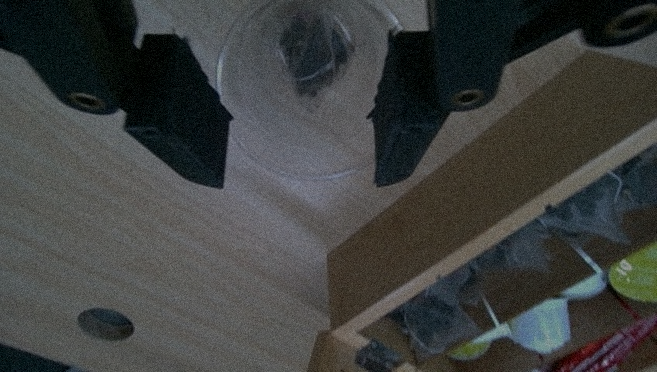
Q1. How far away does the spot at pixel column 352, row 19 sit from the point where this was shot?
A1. 7.2 in

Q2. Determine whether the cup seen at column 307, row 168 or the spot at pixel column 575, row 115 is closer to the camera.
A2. the spot at pixel column 575, row 115

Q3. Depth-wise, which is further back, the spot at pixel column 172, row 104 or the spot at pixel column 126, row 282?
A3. the spot at pixel column 126, row 282

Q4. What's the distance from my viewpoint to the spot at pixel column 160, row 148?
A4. 3.0 in

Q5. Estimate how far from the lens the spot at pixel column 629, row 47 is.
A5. 8.0 in

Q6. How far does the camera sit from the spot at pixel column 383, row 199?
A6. 10.1 in

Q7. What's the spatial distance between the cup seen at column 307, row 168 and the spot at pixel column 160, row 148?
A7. 6.4 in

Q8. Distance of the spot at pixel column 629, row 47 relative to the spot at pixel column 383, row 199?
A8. 7.0 in

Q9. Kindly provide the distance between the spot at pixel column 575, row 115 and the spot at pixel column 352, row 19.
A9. 5.2 in

